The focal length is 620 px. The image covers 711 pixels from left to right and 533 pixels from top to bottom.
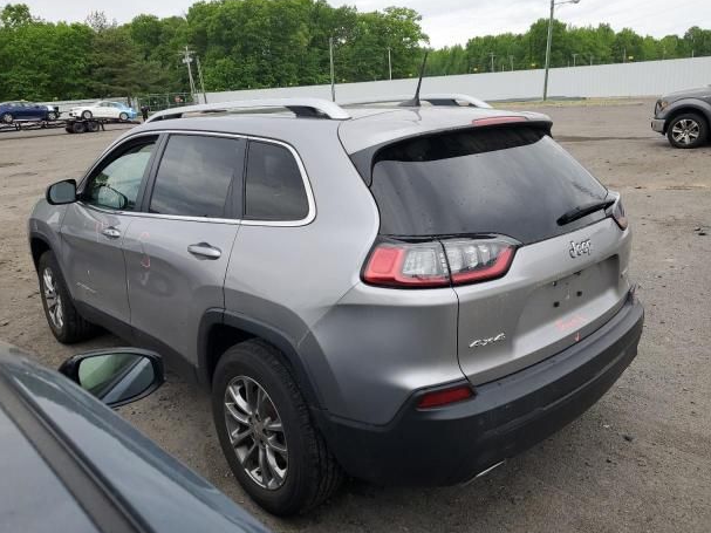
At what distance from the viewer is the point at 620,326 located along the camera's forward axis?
9.37ft

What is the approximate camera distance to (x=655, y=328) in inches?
182

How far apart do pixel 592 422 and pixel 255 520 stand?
2583 millimetres

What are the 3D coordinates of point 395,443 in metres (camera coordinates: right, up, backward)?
(0.15, -0.64, -2.24)

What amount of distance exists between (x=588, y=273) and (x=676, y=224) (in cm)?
584

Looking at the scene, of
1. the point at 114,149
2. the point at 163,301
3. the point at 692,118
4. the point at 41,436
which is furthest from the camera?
the point at 692,118

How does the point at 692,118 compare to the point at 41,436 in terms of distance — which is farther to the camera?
the point at 692,118

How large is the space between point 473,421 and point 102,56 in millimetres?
87384

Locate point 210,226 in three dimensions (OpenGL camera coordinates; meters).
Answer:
(-0.69, 0.19, -2.93)

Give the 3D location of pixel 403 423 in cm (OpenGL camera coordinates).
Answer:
(17, -56, -219)

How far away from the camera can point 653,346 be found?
4.35 m

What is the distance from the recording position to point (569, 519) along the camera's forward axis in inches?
106

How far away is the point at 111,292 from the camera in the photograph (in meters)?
3.76

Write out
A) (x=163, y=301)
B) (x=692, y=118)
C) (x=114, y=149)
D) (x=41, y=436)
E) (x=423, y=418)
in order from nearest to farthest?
1. (x=41, y=436)
2. (x=423, y=418)
3. (x=163, y=301)
4. (x=114, y=149)
5. (x=692, y=118)

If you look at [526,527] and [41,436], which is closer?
[41,436]

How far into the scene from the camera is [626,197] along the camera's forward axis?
9409 mm

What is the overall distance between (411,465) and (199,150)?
1.92 m

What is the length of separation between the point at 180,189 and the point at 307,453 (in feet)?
5.15

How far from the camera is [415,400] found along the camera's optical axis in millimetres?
2161

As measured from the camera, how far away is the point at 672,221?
25.6ft

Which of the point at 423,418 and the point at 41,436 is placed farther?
the point at 423,418

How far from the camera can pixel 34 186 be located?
46.9 feet

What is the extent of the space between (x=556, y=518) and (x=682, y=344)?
2236mm
